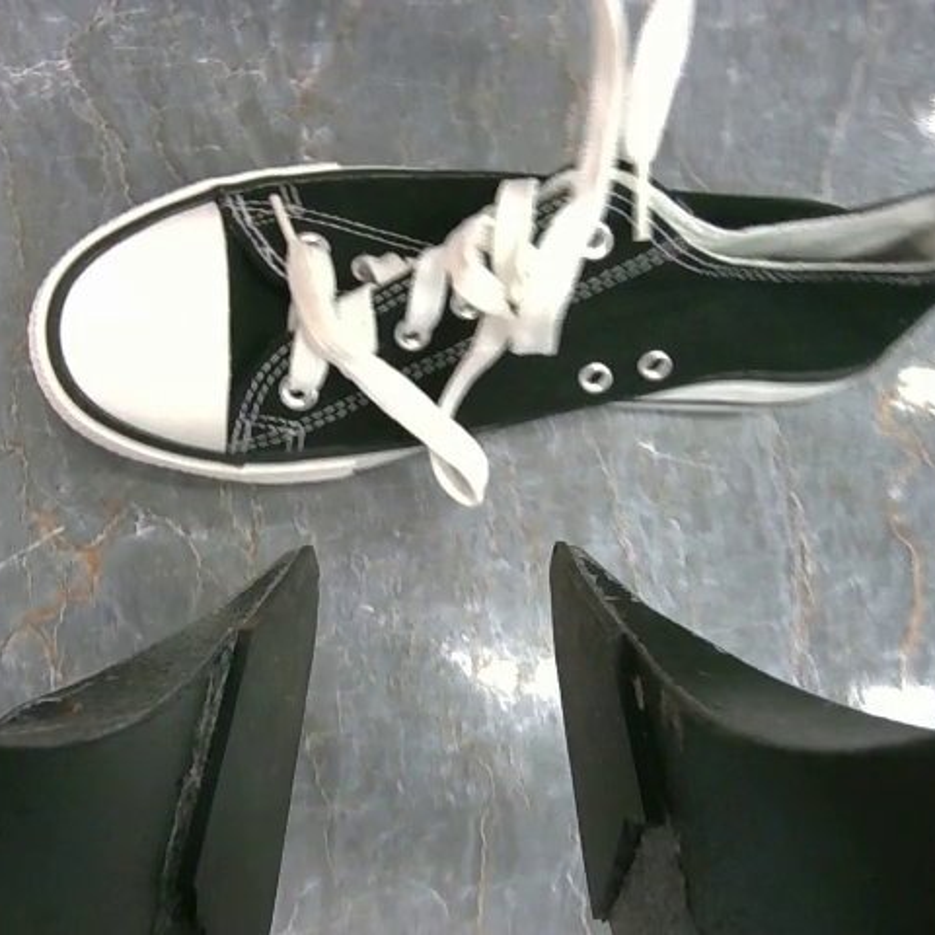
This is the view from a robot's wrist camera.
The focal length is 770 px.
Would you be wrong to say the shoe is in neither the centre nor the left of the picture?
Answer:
yes
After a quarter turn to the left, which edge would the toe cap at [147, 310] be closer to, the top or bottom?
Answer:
bottom
